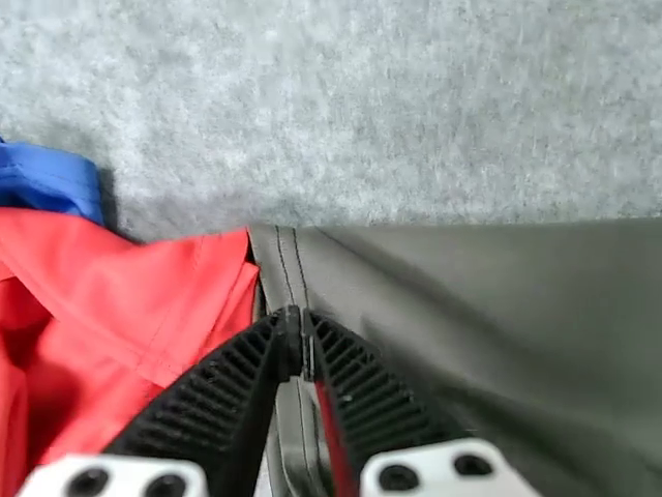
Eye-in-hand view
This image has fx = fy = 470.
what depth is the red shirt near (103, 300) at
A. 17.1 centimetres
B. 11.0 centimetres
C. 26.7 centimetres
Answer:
A. 17.1 centimetres
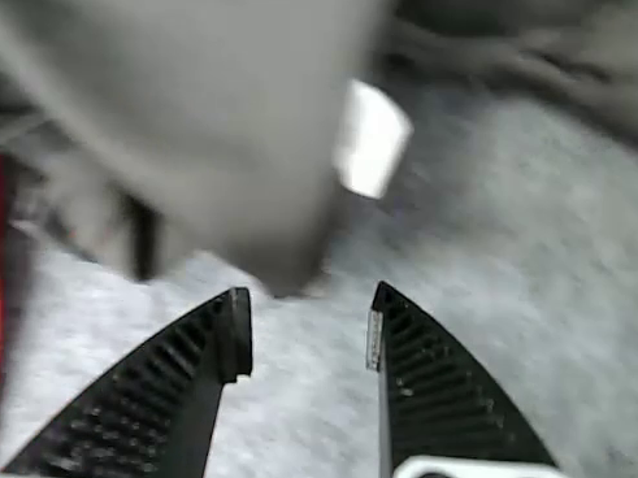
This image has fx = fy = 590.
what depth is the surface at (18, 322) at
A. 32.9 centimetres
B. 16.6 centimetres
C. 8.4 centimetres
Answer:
B. 16.6 centimetres
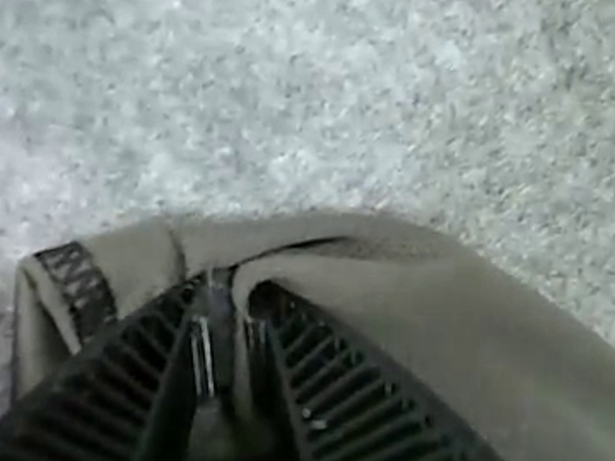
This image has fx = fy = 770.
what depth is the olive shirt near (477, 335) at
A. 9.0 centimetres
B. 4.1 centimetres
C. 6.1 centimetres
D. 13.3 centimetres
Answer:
D. 13.3 centimetres
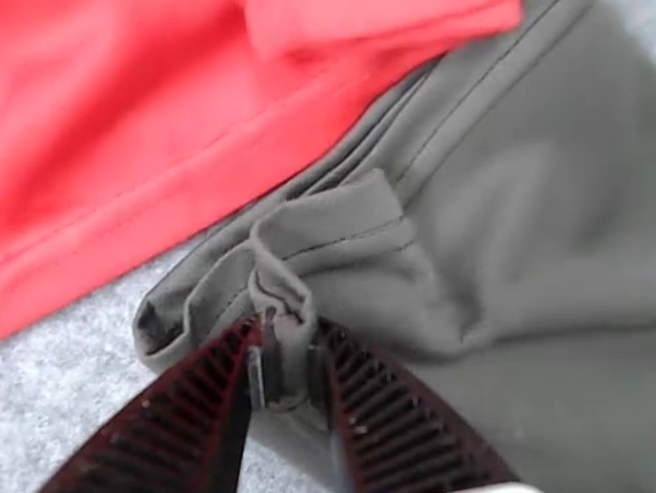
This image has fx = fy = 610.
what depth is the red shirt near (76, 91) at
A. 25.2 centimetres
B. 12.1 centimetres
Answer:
B. 12.1 centimetres
